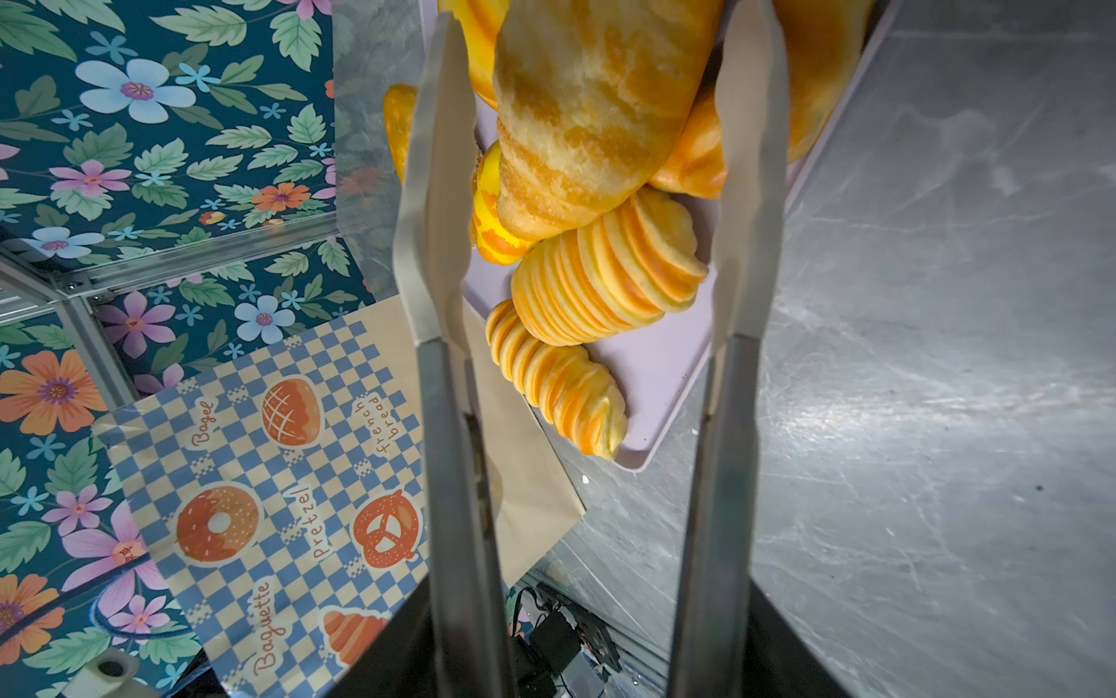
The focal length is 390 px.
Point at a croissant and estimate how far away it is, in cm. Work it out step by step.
Location: (564, 384)
Edges: (494, 309), (621, 441)
Span in the image = sqrt((621 - 494)^2 + (441 - 309)^2) = 183 px
Physical span ≈ 14.1 cm
Depth = focal length * physical span / span in the image = 390 * 14.1 / 183 = 30.0 cm
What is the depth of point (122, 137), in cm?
45.4
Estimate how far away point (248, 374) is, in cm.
31.6
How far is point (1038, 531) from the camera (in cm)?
13.7
